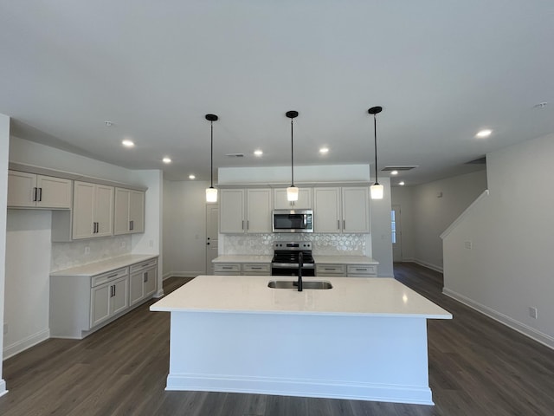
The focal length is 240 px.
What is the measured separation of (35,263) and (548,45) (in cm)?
537

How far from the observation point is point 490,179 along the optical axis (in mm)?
3873

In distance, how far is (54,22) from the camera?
127 centimetres

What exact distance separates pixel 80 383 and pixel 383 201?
6.37 m

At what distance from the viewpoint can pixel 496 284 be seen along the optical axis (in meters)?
3.77

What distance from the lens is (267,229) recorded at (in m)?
4.48

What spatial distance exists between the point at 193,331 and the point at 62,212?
2.66 meters

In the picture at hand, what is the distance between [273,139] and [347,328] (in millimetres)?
2290

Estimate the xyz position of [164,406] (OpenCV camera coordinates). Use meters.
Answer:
(-0.96, 1.70, 2.08)

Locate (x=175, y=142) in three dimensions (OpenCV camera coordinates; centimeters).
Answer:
(-136, -88, 324)

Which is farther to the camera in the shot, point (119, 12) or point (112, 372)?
point (112, 372)

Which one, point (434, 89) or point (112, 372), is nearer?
point (434, 89)

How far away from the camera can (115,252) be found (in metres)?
4.55

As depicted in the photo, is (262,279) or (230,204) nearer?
(262,279)

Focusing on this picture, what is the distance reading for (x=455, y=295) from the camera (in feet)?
15.4

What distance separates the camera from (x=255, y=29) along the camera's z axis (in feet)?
4.30

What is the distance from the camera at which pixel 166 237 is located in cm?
645

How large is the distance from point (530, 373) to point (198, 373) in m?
3.36

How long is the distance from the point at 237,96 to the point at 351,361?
100 inches

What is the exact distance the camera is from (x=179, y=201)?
6605 mm

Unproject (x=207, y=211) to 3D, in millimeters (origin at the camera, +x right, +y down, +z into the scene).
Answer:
(-1874, 81, 6508)

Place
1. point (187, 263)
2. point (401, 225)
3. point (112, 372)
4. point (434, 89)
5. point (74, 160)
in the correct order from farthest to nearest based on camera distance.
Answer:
point (401, 225) > point (187, 263) > point (74, 160) > point (112, 372) > point (434, 89)

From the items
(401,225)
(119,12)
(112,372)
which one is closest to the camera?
(119,12)
